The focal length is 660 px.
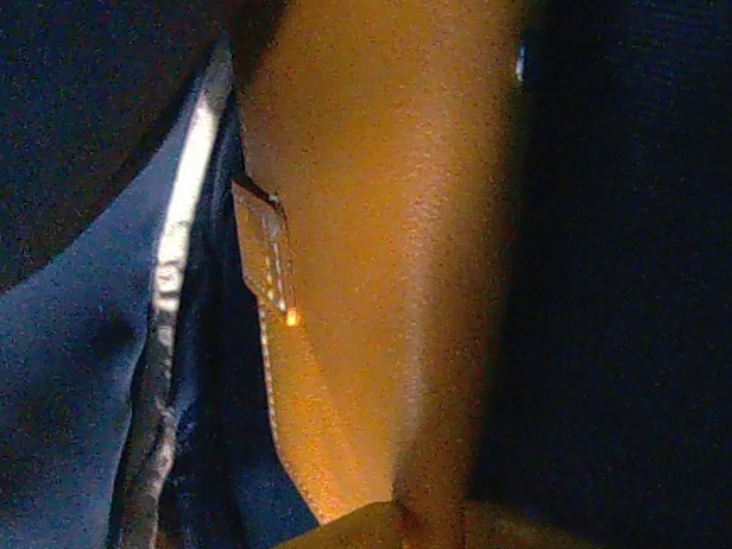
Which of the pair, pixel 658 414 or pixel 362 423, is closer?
pixel 658 414

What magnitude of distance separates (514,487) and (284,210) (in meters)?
0.055

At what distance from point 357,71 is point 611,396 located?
5.3cm

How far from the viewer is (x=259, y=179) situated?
11.3 cm

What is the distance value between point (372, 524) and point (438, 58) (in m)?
0.057

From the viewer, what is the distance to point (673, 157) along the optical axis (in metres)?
0.073

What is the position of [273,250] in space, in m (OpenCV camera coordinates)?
(-0.015, -0.004, 0.110)

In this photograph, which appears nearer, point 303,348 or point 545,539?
point 545,539

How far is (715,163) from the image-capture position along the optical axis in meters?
0.069

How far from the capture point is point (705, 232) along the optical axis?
71mm

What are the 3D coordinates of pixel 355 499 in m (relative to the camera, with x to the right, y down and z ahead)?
(-0.001, 0.035, 0.104)

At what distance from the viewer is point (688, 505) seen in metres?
0.075

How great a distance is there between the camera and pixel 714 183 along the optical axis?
0.228 feet

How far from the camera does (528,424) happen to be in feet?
0.299

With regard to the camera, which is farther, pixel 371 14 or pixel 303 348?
pixel 303 348

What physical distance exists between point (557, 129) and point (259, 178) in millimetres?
51

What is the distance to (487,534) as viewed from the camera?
0.252ft

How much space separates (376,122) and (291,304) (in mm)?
38

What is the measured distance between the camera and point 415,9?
78 millimetres

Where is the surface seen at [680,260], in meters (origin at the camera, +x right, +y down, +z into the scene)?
(0.037, -0.002, 0.074)
